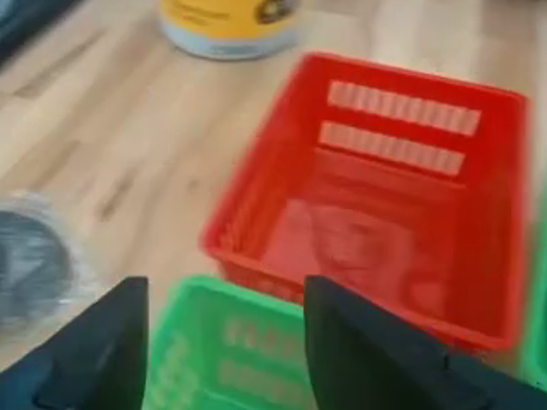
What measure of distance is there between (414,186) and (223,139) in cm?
11.3

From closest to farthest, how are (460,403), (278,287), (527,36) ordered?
(460,403)
(278,287)
(527,36)

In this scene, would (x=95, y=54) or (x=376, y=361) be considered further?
(x=95, y=54)

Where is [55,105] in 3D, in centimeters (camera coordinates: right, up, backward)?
(-14.5, 6.7, -35.3)

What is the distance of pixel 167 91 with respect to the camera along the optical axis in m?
0.372

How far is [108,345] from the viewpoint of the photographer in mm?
71

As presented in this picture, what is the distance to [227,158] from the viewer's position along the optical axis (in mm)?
330

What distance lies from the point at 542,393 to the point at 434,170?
0.864 ft

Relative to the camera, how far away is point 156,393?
0.618 ft

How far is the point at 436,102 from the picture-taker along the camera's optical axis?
0.303 meters

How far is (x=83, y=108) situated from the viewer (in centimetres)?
35.3

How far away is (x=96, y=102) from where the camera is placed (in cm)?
35.9

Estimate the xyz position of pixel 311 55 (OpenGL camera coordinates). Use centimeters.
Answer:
(1.9, 8.0, -30.4)

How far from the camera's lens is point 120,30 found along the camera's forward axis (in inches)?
16.70

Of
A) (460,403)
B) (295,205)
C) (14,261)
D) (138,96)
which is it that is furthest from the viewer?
(138,96)

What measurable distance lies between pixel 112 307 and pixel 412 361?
0.146 feet

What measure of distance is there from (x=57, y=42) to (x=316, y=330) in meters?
0.383

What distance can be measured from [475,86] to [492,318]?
0.131m

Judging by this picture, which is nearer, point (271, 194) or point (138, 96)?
point (271, 194)

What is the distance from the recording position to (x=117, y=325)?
0.078m

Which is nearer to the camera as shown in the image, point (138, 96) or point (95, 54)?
point (138, 96)

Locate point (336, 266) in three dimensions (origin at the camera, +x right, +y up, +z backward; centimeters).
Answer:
(2.9, -3.0, -28.0)

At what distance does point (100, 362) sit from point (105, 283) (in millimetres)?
204
